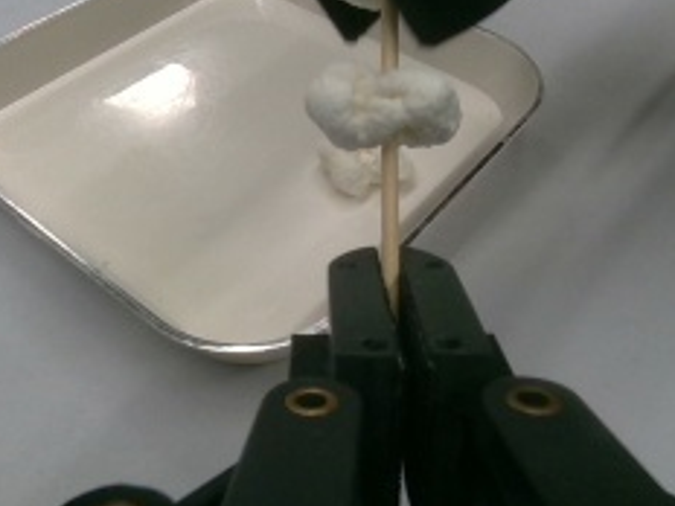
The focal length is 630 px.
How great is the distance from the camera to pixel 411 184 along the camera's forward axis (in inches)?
7.59

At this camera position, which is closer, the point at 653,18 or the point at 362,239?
the point at 362,239

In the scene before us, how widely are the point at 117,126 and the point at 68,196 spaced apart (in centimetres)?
3.2

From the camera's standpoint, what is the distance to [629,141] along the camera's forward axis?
0.213 m

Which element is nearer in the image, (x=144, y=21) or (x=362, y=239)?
(x=362, y=239)

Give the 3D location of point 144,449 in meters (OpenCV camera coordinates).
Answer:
(-0.043, 0.044, 0.139)

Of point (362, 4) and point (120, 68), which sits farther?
point (120, 68)

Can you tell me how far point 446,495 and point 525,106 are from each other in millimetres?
155

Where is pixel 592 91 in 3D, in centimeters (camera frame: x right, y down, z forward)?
(9.1, -5.8, 22.9)

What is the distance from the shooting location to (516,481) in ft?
0.196

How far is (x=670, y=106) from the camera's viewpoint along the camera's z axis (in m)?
0.226

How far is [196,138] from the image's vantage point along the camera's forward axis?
203 mm

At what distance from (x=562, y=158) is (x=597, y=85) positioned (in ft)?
0.148

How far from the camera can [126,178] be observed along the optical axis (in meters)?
0.190

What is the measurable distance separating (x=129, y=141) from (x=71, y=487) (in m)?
0.110

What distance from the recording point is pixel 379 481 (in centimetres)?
7.5

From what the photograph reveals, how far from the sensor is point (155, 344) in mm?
156

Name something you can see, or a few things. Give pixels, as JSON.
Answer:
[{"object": "thin wooden skewer", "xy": [388, 190]}]
